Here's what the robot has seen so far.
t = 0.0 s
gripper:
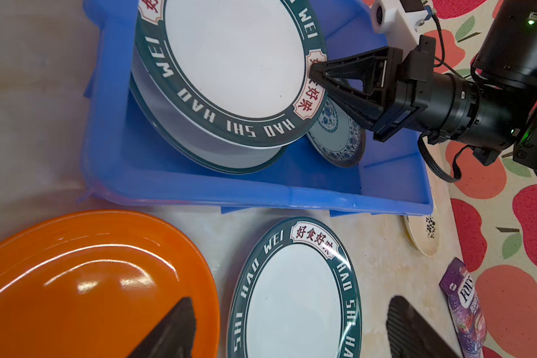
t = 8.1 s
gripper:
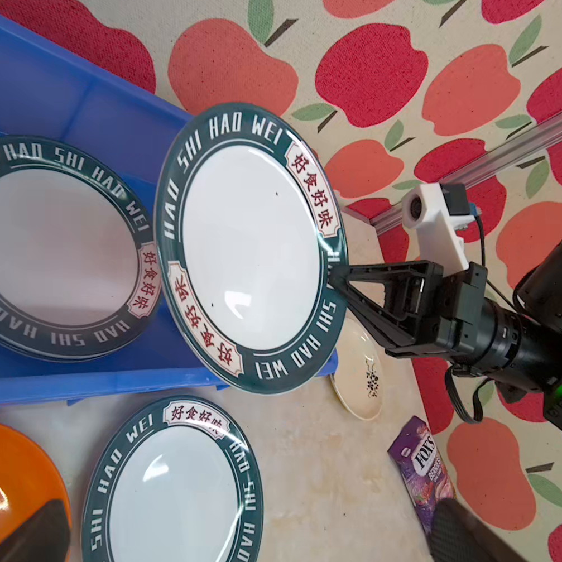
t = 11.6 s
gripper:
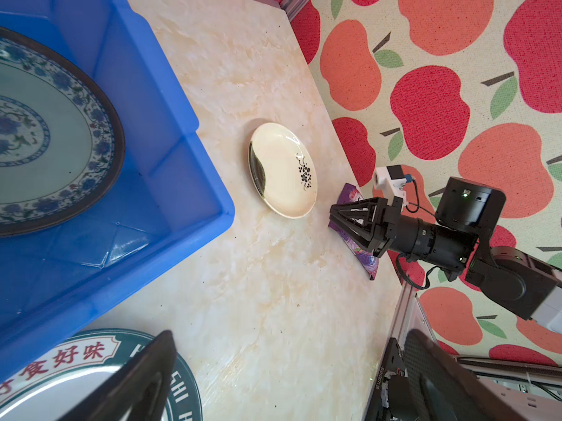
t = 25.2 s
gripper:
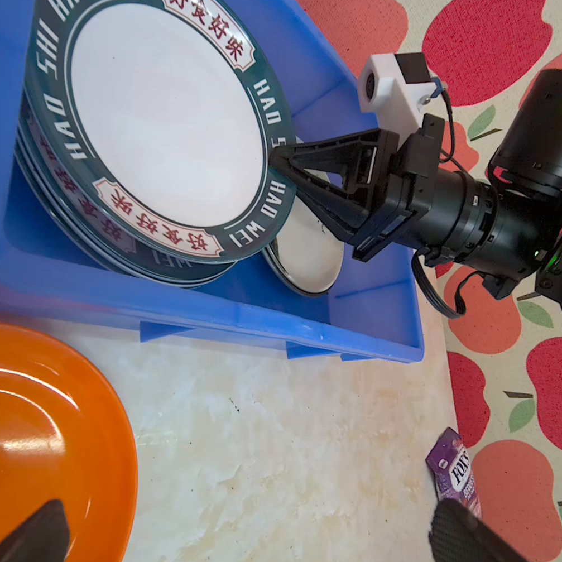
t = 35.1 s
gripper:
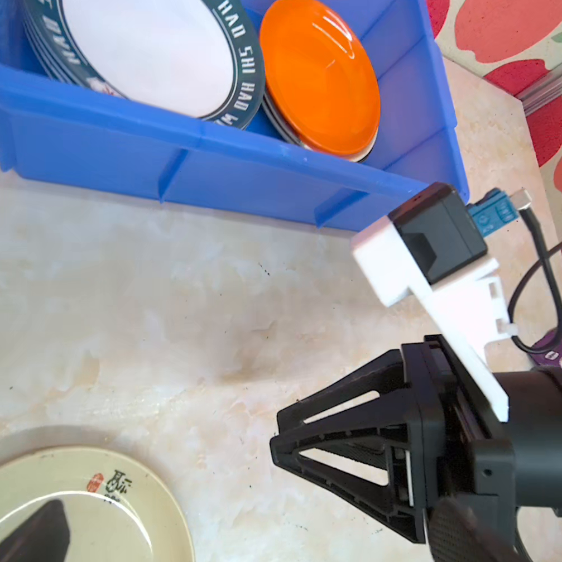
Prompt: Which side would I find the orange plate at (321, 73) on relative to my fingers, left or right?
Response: right

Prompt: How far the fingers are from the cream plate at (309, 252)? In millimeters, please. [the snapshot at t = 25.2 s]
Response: 315

